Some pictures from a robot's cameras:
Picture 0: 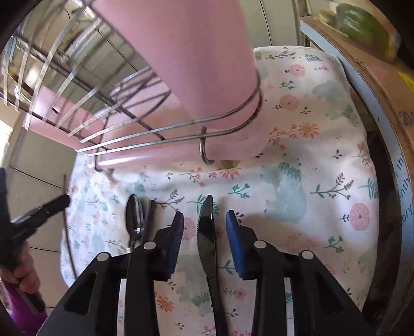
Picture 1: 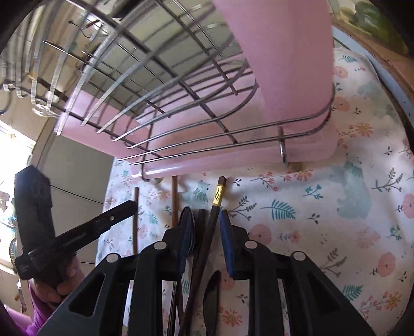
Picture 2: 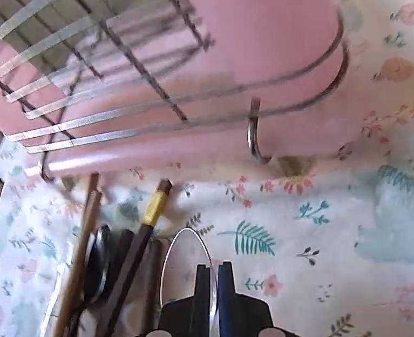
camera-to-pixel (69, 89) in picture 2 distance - 0.267 metres
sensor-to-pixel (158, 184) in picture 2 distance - 0.205 metres
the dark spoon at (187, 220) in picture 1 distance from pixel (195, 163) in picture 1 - 0.063 metres
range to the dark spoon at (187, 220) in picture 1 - 0.112 metres
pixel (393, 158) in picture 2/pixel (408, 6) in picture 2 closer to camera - Pixel (393, 158) in picture 2
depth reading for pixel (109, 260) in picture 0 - 0.064 metres
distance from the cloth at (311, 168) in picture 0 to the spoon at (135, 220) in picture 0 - 0.182 metres
